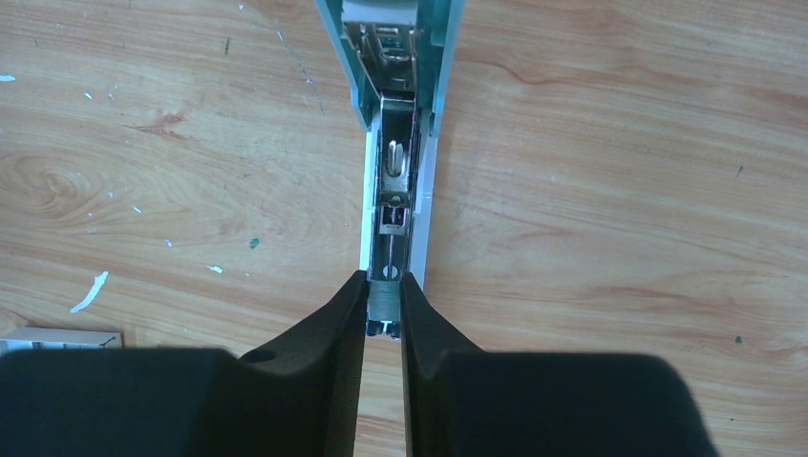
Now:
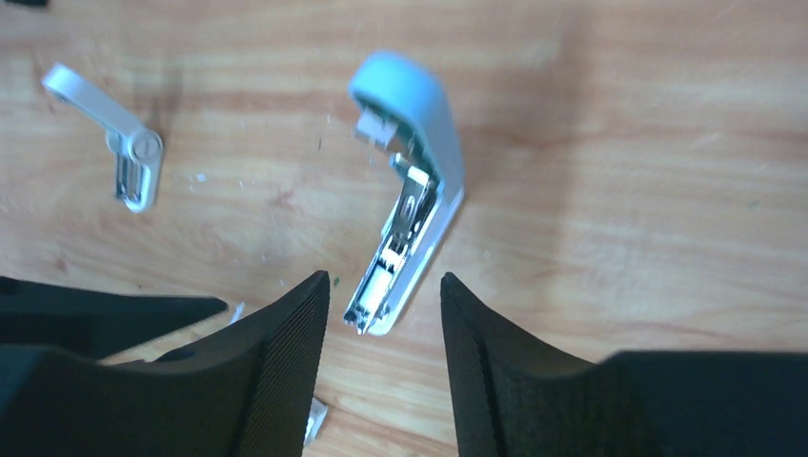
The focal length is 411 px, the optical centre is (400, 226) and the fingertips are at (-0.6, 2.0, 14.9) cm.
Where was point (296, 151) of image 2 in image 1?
[187, 55]
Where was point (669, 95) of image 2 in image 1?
[687, 39]
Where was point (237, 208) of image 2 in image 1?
[84, 134]
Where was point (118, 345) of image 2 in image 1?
out of view
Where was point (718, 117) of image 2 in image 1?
[731, 71]
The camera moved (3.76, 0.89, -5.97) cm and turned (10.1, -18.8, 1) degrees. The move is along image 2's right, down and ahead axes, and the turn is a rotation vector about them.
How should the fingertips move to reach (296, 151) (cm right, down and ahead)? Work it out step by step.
In image 1: (187, 55)
Lens distortion: small
With the camera's turn undone = (187, 55) rotated by (-10.1, 18.8, -1) degrees = (342, 150)
Shift in x = 342 − 296 = 46 px
Pixels from centre = 342 − 400 = -58 px
Depth = (focal length × move right − pixels from centre × move ahead) ÷ shift = (411 × 3.76 − (-58) × (-5.97)) ÷ 46 = (1545.36 − 346.26) ÷ 46 = 1199.1 ÷ 46 = 26.1 cm
Right of the camera = (x − centre x) × depth ÷ focal length = (296 − 400) × 26.1 ÷ 411 = -6.6 cm
Down from the camera = (y − centre y) × depth ÷ focal length = (151 − 226) × 26.1 ÷ 411 = -4.8 cm
From the fingertips = (right, down, depth) − fingertips = (-6.6, -4.8, 26.1) − (-0.6, 2.0, 14.9) = (-6.0, -6.8, 11.2) cm
Between the fingers? no
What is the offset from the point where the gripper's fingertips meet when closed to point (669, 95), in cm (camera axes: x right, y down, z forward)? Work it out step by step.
In image 1: (687, 39)
Lens distortion: small
With the camera's turn undone = (687, 39) rotated by (-10.1, 18.8, -1) degrees = (915, 64)
Shift in x = 915 − 669 = 246 px
Pixels from centre = 915 − 400 = 515 px
Depth = (focal length × move right − pixels from centre × move ahead) ÷ shift = (411 × 3.76 − 515 × (-5.97)) ÷ 246 = (1545.36 − (-3074.55)) ÷ 246 = 4619.91 ÷ 246 = 18.8 cm
Right of the camera ≈ 12.5 cm
Down from the camera ≈ -6.0 cm
From the fingertips = (right, down, depth) − fingertips = (12.5, -6.0, 18.8) − (-0.6, 2.0, 14.9) = (13.1, -8.0, 3.9) cm
Between the fingers? no
